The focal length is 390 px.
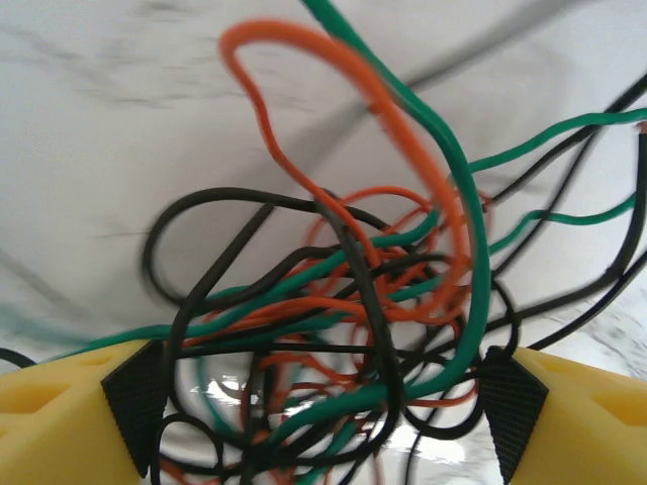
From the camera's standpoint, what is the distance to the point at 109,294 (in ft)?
0.37

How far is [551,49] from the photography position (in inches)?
4.78

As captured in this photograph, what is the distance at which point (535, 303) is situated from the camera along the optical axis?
0.431 feet

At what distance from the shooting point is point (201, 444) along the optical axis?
0.12 m

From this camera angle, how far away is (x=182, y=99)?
0.357 ft

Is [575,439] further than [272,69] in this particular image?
No

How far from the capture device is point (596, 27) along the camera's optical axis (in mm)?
122

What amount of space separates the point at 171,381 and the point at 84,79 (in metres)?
0.08

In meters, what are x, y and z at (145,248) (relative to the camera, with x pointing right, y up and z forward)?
(-0.051, -0.002, 0.112)

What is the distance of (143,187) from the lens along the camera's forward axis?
0.11m

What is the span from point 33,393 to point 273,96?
0.292 ft

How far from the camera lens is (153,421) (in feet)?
0.29

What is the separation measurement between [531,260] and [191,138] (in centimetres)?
11.3

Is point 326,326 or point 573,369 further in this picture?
point 326,326

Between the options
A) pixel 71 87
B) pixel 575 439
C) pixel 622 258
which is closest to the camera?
pixel 575 439

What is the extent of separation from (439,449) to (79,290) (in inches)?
4.92

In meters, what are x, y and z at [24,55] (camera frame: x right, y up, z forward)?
(-0.078, 0.049, 0.102)
